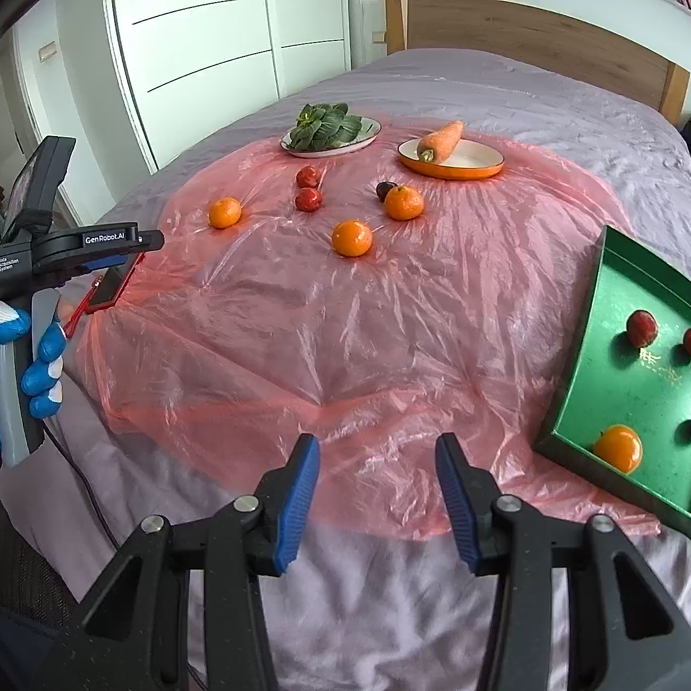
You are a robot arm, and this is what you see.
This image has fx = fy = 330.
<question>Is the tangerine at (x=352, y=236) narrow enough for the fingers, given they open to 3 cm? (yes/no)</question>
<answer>No.</answer>
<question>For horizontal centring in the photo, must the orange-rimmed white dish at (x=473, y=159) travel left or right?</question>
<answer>left</answer>
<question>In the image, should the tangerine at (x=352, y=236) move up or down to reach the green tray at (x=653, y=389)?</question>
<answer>down</answer>
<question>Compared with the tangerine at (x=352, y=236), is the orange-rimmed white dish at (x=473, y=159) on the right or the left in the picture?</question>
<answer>right</answer>
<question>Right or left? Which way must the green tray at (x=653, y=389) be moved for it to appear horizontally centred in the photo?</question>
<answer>left</answer>
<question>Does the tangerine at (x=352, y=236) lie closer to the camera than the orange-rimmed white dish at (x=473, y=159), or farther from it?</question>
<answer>closer</answer>
